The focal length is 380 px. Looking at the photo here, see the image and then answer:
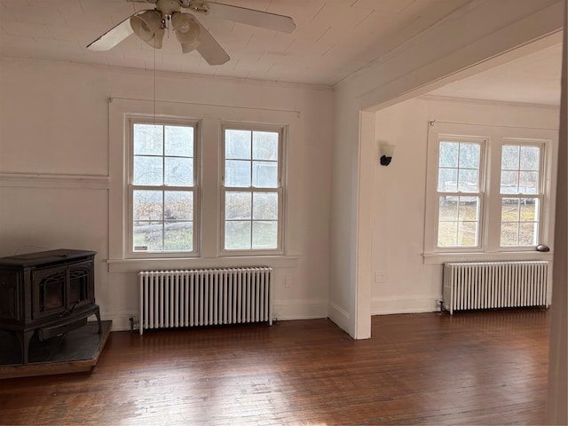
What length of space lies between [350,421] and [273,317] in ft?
6.36

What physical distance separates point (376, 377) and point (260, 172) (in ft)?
7.77

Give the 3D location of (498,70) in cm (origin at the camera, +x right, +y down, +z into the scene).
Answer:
(202, -134, 361)

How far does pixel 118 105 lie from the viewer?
12.5 ft

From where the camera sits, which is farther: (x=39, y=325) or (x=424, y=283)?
(x=424, y=283)

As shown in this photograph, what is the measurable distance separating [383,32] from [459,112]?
2341 mm

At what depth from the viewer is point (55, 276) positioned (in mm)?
3170

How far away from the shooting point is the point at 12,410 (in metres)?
2.46

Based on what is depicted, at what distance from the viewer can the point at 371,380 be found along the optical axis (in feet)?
9.69

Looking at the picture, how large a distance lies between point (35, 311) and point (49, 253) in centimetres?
56

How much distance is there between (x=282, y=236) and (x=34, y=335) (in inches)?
99.7

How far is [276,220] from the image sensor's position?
4.35 m

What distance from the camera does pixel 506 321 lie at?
4434 millimetres

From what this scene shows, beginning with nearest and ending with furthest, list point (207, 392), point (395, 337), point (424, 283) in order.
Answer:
point (207, 392), point (395, 337), point (424, 283)

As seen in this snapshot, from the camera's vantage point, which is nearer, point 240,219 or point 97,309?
point 97,309

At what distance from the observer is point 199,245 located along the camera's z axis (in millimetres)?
4121

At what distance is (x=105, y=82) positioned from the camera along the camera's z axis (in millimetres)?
3781

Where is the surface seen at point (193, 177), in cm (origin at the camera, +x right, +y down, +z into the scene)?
(-96, -38, 411)

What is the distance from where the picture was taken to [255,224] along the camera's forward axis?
429 centimetres

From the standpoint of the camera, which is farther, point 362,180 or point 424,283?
point 424,283

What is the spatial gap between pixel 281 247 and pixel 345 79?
6.35 feet

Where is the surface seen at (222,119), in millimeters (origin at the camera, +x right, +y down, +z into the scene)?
(-656, -996, 4082)

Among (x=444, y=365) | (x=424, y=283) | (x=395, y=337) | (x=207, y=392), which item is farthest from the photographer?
(x=424, y=283)
